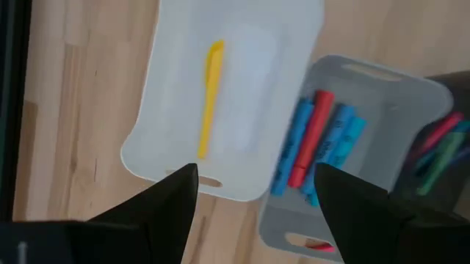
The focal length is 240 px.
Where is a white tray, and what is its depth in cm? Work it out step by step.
Position in the image: (219, 95)
Endpoints: (147, 67), (294, 105)
Apparent size = sqrt((294 - 147)^2 + (105 - 67)^2) = 152 px
Physical size: about 17.3 cm
Distance = focal length * physical size / apparent size = 240 * 17.3 / 152 = 27.3 cm
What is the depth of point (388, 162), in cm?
26.8
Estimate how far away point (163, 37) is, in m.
0.26
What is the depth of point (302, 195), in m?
0.31
